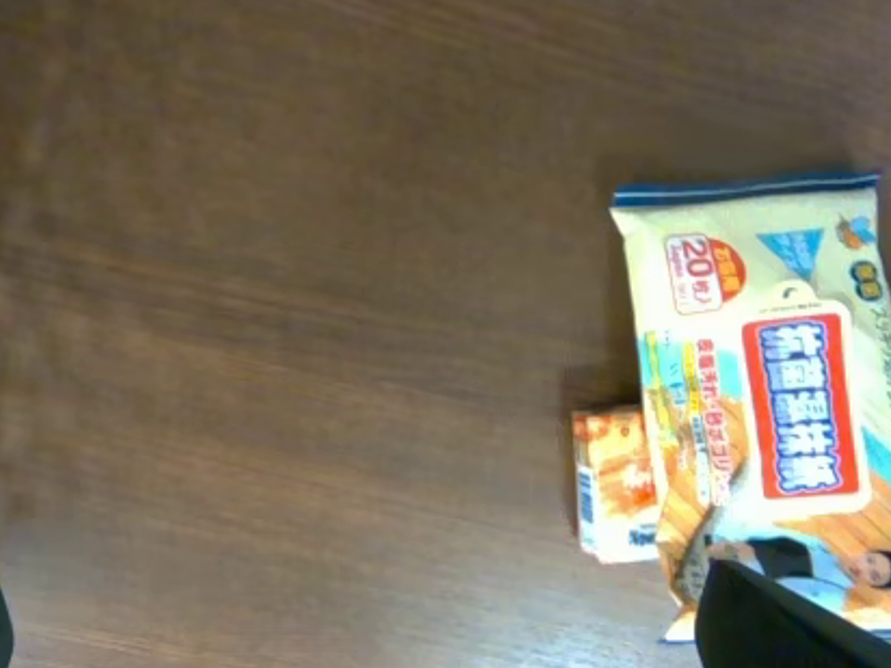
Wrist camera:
[INFO] the cream snack packet located at [777, 394] from gripper fingertips (centimeters): 30.5
